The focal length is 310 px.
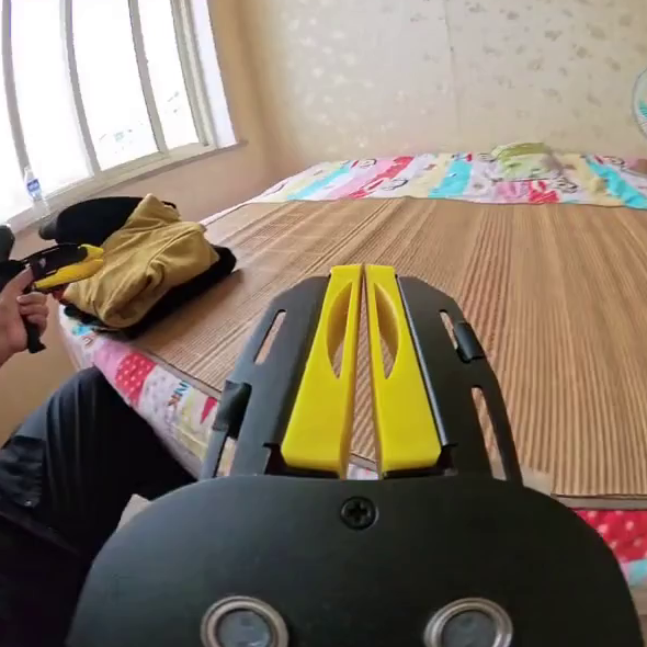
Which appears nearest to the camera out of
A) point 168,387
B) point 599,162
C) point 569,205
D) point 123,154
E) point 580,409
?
point 580,409

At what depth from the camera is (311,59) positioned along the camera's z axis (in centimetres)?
131.3

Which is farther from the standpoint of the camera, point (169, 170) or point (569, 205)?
point (169, 170)

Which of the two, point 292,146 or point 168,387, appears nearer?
point 168,387

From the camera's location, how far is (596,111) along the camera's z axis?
77.0cm

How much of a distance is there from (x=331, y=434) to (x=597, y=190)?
3.471 feet

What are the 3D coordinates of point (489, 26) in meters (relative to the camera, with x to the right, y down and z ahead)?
(0.696, -1.265, 0.789)

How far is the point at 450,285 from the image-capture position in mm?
450

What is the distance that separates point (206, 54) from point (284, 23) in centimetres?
51.1

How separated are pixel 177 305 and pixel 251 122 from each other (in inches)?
63.94

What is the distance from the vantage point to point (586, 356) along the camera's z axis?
26.4 centimetres

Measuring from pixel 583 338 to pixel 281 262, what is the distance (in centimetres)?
56.6

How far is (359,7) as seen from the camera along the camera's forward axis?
1.002 meters

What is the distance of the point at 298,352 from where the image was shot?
8.5cm

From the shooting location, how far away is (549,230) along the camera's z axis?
1.642 ft

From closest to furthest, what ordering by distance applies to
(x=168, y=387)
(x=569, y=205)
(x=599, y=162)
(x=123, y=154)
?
1. (x=168, y=387)
2. (x=569, y=205)
3. (x=599, y=162)
4. (x=123, y=154)

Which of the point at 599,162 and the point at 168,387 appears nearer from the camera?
the point at 168,387

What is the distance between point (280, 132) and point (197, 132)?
0.535 m

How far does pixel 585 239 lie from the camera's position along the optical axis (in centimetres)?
44.0

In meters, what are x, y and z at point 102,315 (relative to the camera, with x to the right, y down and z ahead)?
(-0.377, -0.002, 0.455)

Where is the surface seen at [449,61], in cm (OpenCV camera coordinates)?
(55.5, -118.3, 99.4)

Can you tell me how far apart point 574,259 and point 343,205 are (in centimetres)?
67.5

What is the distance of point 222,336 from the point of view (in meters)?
0.473
